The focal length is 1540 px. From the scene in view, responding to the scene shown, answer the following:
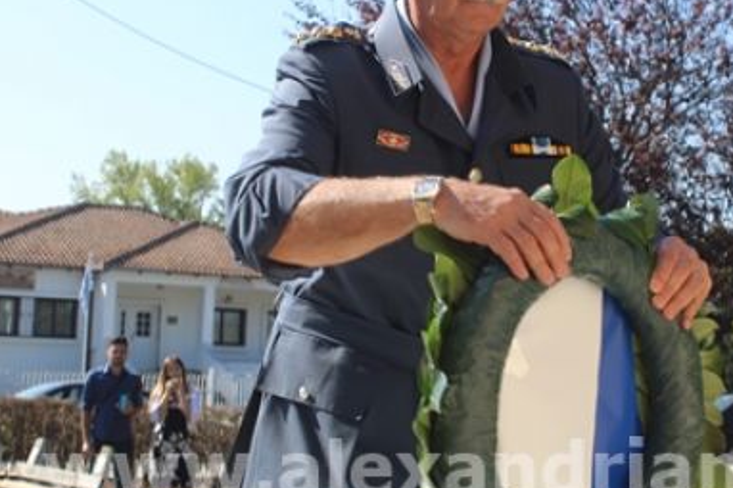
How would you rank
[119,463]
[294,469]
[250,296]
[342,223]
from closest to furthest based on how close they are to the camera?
[342,223]
[294,469]
[119,463]
[250,296]

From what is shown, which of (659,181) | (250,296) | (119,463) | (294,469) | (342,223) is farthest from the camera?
(250,296)

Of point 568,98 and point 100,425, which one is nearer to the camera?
point 568,98

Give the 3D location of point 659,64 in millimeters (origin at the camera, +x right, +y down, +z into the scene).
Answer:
(3438, -2111, 17849)

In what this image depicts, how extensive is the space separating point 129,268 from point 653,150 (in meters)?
29.2

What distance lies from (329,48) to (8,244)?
146ft

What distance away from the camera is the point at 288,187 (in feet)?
6.70

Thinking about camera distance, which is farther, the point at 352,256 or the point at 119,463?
the point at 119,463

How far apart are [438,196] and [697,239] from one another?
1629 cm

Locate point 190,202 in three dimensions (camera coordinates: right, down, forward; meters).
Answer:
(-8.82, -2.10, 78.53)

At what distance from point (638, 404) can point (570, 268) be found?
0.29 m

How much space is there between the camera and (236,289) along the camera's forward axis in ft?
155

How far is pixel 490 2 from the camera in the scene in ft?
7.77

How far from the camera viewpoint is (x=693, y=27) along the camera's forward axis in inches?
709

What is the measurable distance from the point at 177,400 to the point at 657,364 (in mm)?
12243

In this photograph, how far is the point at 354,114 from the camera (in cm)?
236

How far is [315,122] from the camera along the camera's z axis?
2293 millimetres

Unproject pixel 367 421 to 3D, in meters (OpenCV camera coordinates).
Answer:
(0.00, 0.26, 2.25)

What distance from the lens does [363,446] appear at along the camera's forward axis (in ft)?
7.38

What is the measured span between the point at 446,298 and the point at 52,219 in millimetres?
48214

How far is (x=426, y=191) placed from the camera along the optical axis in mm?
1929

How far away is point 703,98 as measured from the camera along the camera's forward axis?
1802 centimetres

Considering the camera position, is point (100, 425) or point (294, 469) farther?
point (100, 425)
